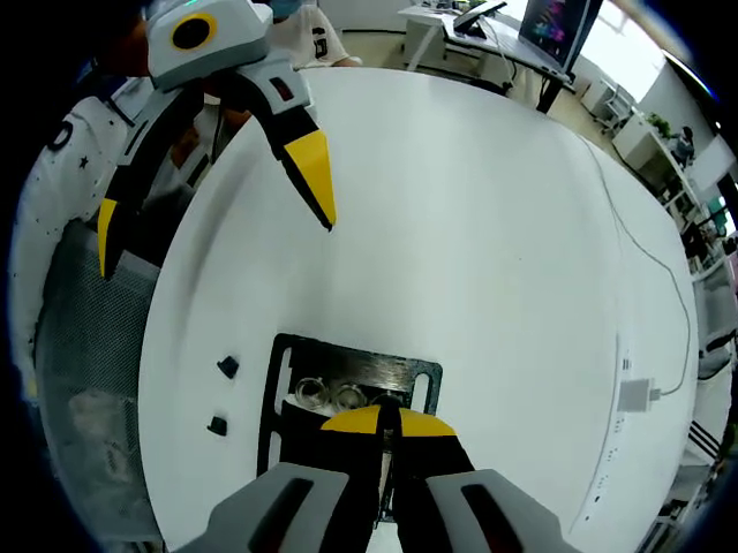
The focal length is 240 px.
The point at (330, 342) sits 19.0 centimetres from the camera.
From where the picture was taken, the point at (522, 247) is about 22.1 centimetres away.
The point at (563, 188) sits 25.3 centimetres from the camera.
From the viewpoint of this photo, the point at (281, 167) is 23.9 centimetres away.
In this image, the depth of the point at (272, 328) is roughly 19.1 centimetres.
